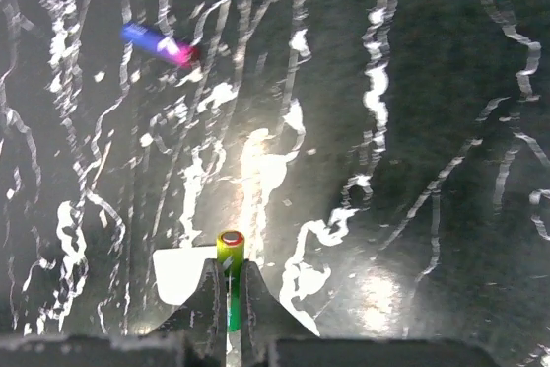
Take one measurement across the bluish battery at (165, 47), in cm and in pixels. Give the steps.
True size ≈ 4.3 cm
Edges: (123, 29), (196, 60)
Size in pixels = sqrt((196 - 123)^2 + (60 - 29)^2) = 79 px
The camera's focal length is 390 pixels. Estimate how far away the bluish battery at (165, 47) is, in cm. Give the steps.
Distance = focal length * true size / size in pixels = 390 * 4.3 / 79 = 21.2 cm
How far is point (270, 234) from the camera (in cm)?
21.1
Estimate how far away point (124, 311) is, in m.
0.271
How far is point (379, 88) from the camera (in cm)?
17.2
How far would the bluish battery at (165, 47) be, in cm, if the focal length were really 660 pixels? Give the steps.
Distance = focal length * true size / size in pixels = 660 * 4.3 / 79 = 35.9 cm
